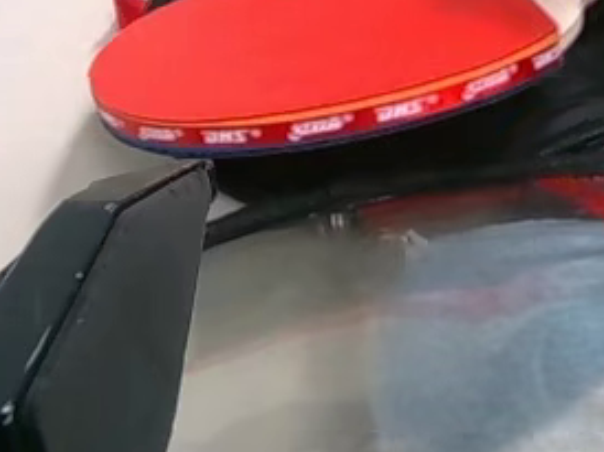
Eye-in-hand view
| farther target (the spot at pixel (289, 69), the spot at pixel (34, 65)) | The spot at pixel (34, 65). |
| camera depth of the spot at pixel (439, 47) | 0.251 m. |
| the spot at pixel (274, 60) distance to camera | 0.264 m. |
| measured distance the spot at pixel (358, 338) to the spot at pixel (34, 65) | 0.181 m. |
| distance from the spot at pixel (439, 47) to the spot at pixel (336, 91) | 0.035 m. |
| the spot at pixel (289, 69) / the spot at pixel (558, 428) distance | 0.127 m. |
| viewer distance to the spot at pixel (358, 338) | 0.261 m. |
